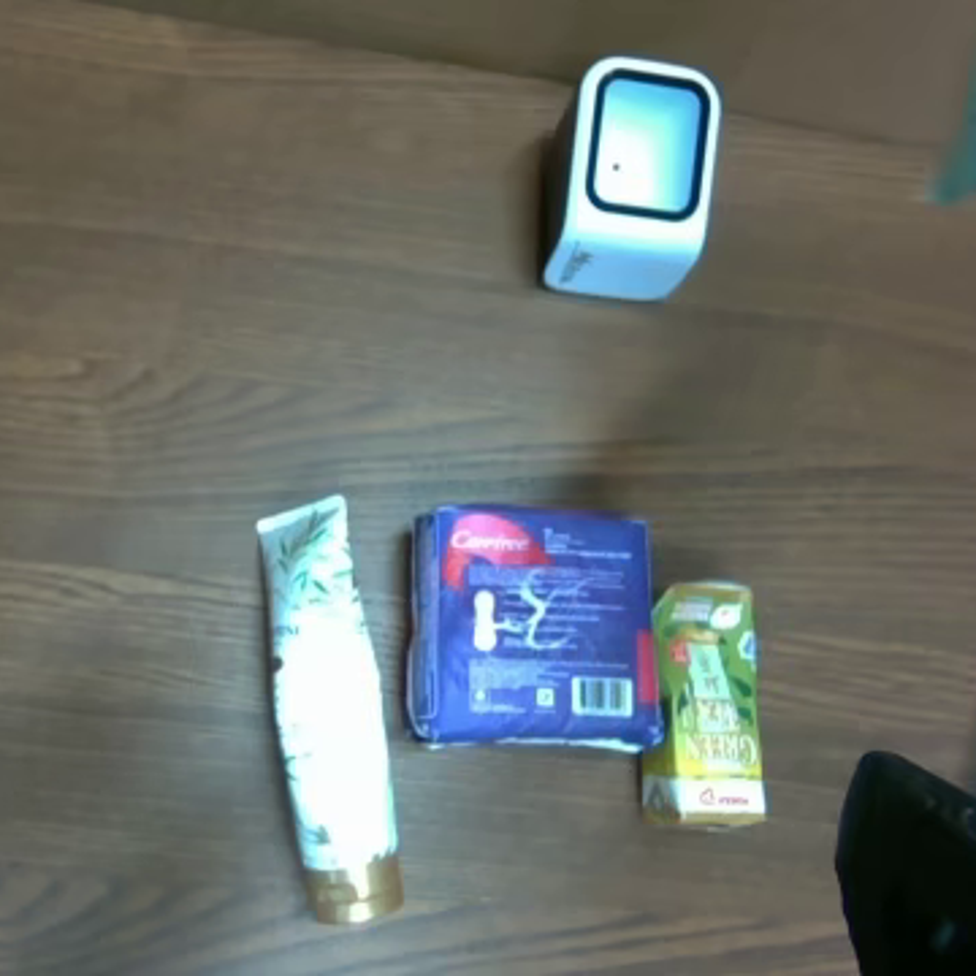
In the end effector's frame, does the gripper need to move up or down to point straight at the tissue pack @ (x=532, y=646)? Down.
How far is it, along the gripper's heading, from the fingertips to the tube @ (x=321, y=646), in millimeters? About 297 mm.
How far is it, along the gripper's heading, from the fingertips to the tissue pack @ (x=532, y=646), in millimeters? About 304 mm.
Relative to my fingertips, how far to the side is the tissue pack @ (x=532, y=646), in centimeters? Right by 8.6 cm.
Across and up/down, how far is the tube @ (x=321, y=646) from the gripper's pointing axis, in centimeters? Left by 2.3 cm, down by 19.6 cm.
